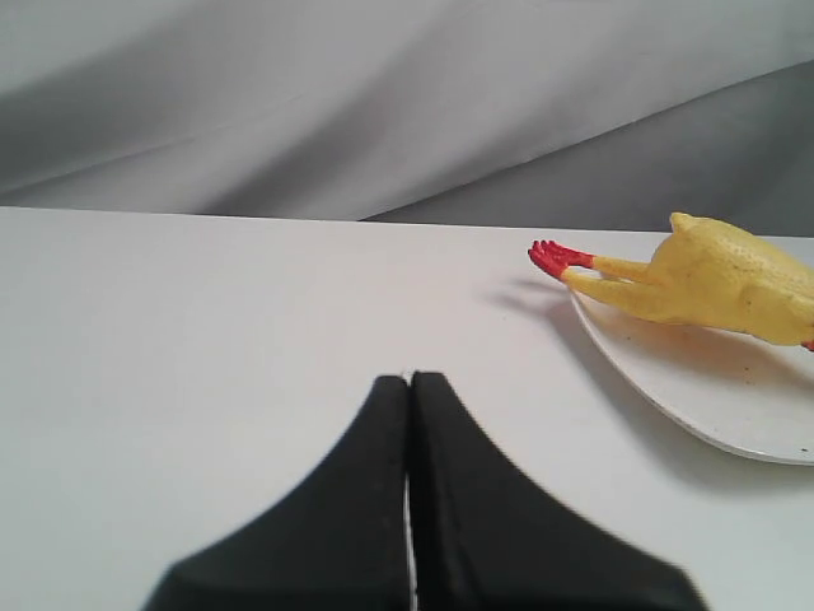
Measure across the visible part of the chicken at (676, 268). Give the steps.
Real size: about 8.5 cm
Opposite edges: (666, 323), (687, 214)
Size in the image = sqrt((687 - 666)^2 + (323 - 214)^2) = 111 px
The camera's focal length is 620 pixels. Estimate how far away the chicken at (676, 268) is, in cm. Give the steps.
Distance from the camera = focal length * real size / size in the image = 620 * 8.5 / 111 = 47.5 cm
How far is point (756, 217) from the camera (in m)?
0.965
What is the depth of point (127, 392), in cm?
42.4
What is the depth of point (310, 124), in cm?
85.2
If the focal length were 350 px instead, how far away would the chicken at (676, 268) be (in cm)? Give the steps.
Distance from the camera = focal length * real size / size in the image = 350 * 8.5 / 111 = 26.8 cm
